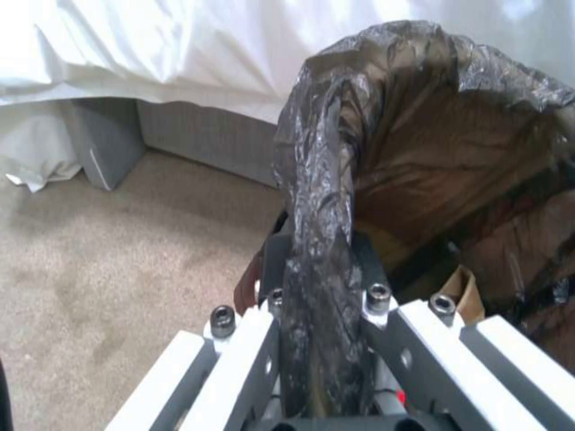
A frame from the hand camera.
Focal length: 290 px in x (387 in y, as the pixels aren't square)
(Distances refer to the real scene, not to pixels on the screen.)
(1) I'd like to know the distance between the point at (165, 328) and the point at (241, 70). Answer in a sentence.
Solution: The straight-line distance between the point at (165, 328) and the point at (241, 70) is 35.6 cm.
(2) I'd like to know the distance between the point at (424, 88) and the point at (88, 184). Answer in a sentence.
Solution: The straight-line distance between the point at (424, 88) and the point at (88, 184) is 77.3 cm.
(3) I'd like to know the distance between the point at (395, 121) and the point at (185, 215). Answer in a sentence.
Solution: The straight-line distance between the point at (395, 121) and the point at (185, 215) is 57.5 cm.
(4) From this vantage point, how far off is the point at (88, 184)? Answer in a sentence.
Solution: Measured from the camera, the point at (88, 184) is 69.1 cm away.
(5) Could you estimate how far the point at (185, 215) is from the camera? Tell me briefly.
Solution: The point at (185, 215) is at a depth of 64.8 cm.
